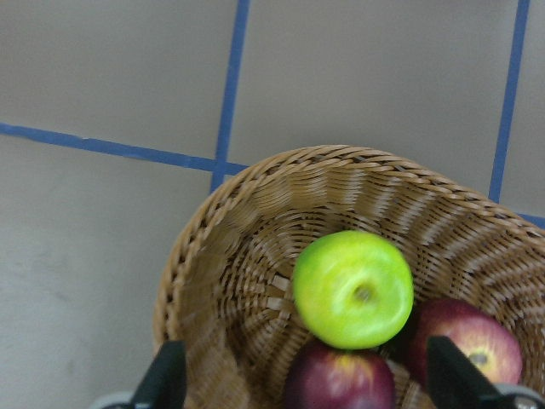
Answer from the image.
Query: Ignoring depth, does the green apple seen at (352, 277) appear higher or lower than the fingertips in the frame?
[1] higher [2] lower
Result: [1]
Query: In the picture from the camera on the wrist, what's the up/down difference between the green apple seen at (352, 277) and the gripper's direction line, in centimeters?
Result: Up 0.1 centimeters
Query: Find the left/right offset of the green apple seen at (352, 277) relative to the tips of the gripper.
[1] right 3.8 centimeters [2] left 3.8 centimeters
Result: [1]
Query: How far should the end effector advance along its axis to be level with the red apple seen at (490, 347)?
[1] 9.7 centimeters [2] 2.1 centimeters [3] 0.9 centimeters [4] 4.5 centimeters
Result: [1]
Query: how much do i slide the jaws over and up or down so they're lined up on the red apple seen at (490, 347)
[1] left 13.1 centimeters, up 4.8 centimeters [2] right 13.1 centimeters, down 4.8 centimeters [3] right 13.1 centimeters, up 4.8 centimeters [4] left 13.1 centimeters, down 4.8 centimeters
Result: [2]
